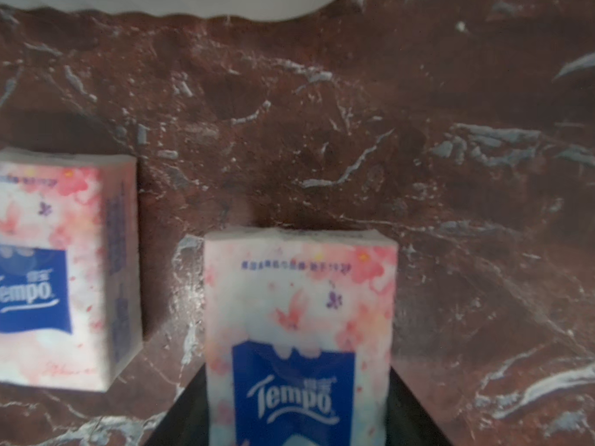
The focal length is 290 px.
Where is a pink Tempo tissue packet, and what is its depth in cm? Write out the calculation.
Position in the image: (299, 290)
Opposite edges: (205, 350), (389, 350)
Apparent span = 389 - 205 = 184 px
Physical span ≈ 4.7 cm
Depth = focal length · physical span / apparent span = 290 · 4.7 / 184 = 7.4 cm
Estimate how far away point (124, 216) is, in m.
0.11
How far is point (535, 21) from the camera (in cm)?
9.4
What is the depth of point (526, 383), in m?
0.12
